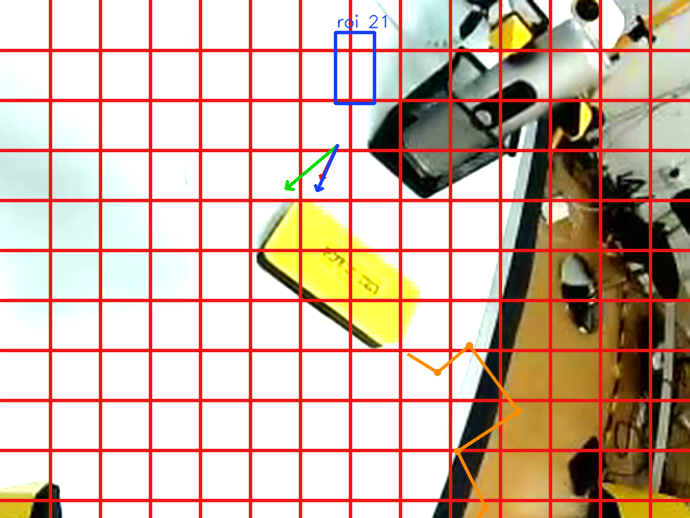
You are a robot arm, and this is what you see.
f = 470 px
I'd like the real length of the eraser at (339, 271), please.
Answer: About 110 mm.
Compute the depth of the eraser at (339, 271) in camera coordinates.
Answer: Estimated at 296 mm.
